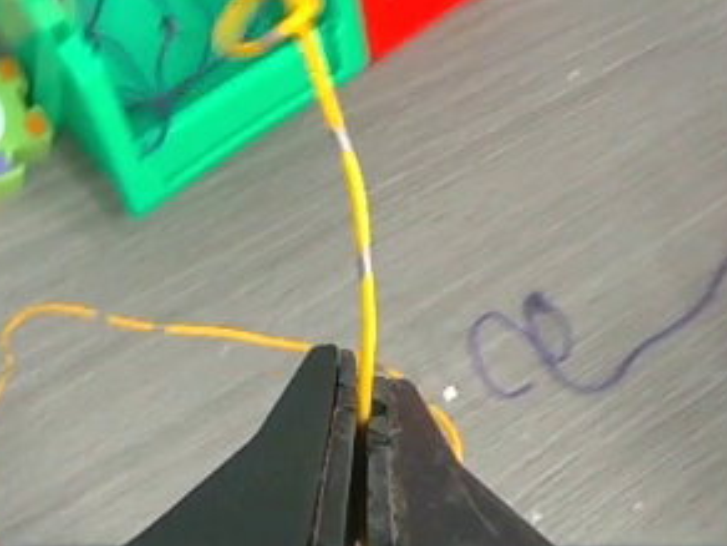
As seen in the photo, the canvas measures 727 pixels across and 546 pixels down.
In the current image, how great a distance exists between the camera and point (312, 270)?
451mm

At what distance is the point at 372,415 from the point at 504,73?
410 millimetres

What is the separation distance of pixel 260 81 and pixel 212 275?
0.264 feet

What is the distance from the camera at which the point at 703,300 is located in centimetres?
50.7

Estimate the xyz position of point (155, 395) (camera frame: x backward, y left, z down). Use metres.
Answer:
(-0.417, 0.080, 0.047)

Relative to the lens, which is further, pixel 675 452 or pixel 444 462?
pixel 675 452

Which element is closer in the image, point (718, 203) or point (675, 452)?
point (675, 452)

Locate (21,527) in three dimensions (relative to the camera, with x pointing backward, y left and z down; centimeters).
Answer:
(-38.9, 12.3, 9.1)

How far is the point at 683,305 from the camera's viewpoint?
0.503 metres

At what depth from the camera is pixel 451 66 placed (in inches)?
19.69

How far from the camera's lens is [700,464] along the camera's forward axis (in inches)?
18.98

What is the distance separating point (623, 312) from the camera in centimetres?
49.2

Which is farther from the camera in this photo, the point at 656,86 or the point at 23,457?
the point at 656,86

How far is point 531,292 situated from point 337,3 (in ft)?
0.503

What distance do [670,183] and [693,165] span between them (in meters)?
0.018

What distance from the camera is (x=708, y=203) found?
525mm

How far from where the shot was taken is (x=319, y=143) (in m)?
0.468
